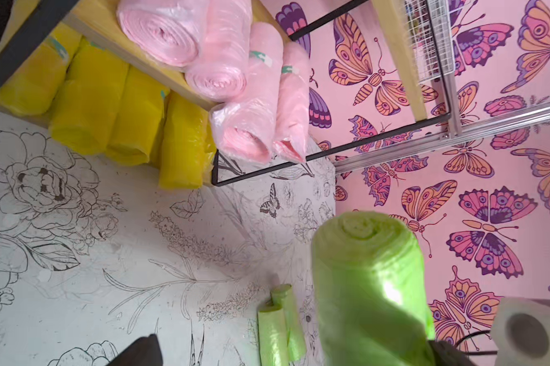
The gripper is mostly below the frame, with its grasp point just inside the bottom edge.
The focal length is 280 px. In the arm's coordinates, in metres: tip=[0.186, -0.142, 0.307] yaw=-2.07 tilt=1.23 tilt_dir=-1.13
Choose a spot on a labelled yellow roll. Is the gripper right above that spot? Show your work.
Labelled yellow roll: pixel (142, 110)
Going straight down, the gripper lands at: (293, 354)
Gap right in the picture ≈ 0.047 m, after correcting for the viewing angle (in raw pixels, the point is left of the landing spot)
Gap up in the picture ≈ 0.231 m
Picture right, in the arm's axes = (cos(yaw), sin(yaw)) = (cos(-2.07), sin(-2.07)) = (-0.479, -0.878)
Picture up, in the arm's axes = (-sin(yaw), cos(yaw)) = (0.878, -0.479)
Move = gap right · picture right + gap up · picture up = 0.047 · (-0.479, -0.878) + 0.231 · (0.878, -0.479) = (0.180, -0.152) m
Goal = tip + move = (0.186, -0.142) + (0.180, -0.152) = (0.366, -0.294) m
Distance to move = √(0.180² + (-0.152)²) = 0.236 m
Lined up (within 0.02 m)? 0.236 ≥ 0.02, so no
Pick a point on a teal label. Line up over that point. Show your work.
Teal label: pixel (56, 44)
Going straight down, the gripper lands at: (293, 354)
Gap right in the picture ≈ -0.044 m
Gap up in the picture ≈ 0.238 m
Picture right, in the arm's axes = (cos(yaw), sin(yaw)) = (cos(-2.07), sin(-2.07)) = (-0.479, -0.878)
Picture up, in the arm's axes = (-sin(yaw), cos(yaw)) = (0.878, -0.479)
Move = gap right · picture right + gap up · picture up = -0.044 · (-0.479, -0.878) + 0.238 · (0.878, -0.479) = (0.230, -0.075) m
Goal = tip + move = (0.186, -0.142) + (0.230, -0.075) = (0.416, -0.217) m
Distance to move = √(0.230² + (-0.075)²) = 0.242 m
Lined up before moving (within 0.02 m)? 0.242 ≥ 0.02, so no
